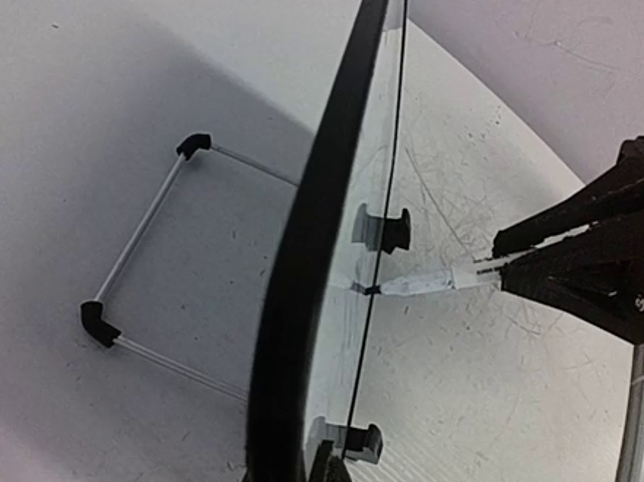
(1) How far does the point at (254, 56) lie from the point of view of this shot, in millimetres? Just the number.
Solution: 425
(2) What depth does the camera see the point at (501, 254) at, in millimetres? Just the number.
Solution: 190
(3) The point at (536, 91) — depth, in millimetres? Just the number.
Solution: 634
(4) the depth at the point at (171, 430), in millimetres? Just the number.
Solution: 225
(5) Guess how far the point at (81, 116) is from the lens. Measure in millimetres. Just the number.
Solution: 298
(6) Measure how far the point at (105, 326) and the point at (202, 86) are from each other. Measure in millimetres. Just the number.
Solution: 216
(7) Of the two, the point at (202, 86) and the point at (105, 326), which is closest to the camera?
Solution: point at (105, 326)
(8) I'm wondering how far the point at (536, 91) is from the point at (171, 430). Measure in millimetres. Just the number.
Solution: 632
